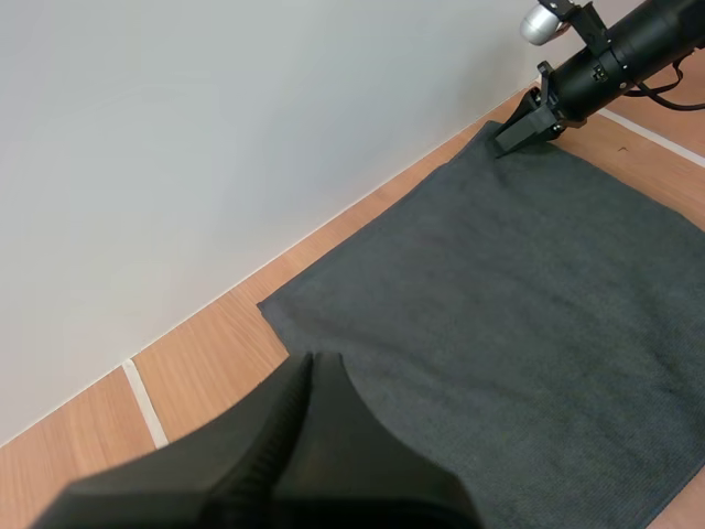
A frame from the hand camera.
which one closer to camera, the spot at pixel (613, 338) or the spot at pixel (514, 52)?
the spot at pixel (613, 338)

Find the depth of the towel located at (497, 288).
~0.42 meters

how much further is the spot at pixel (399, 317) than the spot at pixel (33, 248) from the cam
~0.11 meters

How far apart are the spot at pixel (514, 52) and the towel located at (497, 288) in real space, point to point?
~0.29 meters

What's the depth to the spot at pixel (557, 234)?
~0.44 meters

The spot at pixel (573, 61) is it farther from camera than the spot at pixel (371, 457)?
yes

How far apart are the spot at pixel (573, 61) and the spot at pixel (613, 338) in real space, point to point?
~0.25 meters

